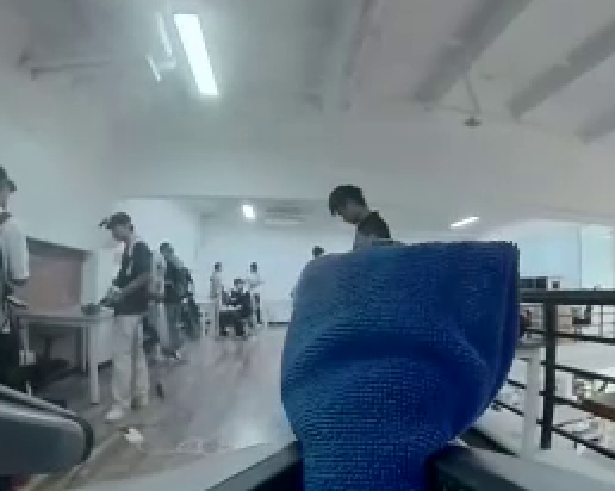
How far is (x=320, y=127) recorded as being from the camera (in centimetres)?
422.5

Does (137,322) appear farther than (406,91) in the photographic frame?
No

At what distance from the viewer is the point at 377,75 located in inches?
147.46

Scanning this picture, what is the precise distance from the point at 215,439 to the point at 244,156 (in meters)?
3.04

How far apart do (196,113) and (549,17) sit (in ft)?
12.69

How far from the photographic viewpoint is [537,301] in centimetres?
166.5

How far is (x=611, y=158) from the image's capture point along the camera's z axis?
4.05 meters

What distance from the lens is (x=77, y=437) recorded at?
147 mm

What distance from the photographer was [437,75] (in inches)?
146.80

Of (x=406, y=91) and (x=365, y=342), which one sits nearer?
(x=365, y=342)

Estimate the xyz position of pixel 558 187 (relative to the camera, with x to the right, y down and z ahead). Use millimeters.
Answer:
(3363, -848, 4146)

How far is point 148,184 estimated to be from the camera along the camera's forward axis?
4187mm

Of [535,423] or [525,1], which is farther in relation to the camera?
[525,1]

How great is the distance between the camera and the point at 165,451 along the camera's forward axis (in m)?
2.14

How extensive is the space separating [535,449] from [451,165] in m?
3.50

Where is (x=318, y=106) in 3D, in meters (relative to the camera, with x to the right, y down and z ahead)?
(0.102, -1.675, 4.221)
